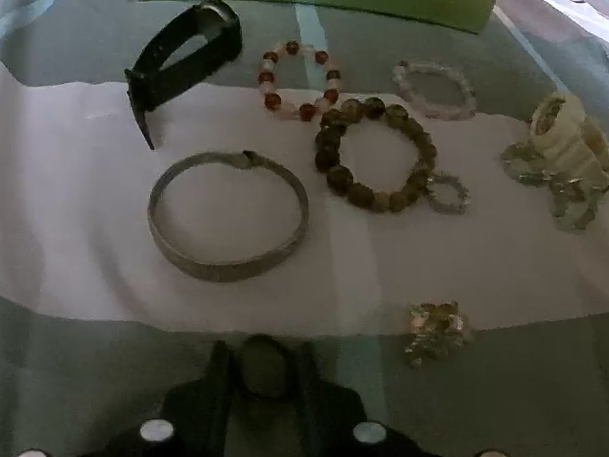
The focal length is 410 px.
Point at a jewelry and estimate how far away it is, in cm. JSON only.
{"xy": [239, 270], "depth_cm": 13.9}
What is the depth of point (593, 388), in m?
0.124
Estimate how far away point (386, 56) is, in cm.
22.9
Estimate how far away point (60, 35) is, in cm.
22.2
